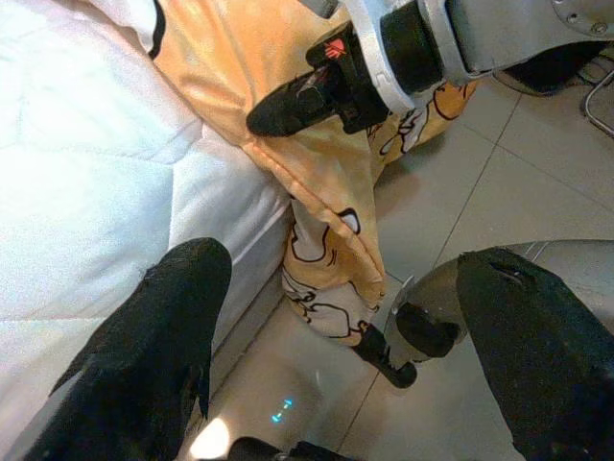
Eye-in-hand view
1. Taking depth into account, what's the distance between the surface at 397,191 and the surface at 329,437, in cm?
roughly 56.8 centimeters
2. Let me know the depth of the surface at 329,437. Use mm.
The depth is 748 millimeters.
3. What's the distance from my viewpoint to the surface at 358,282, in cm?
Around 49.3 centimeters.
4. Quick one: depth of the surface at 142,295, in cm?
The camera is 7.2 centimeters from the surface at 142,295.
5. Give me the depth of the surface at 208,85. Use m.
Roughly 0.274 meters.
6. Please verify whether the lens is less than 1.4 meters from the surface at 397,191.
yes
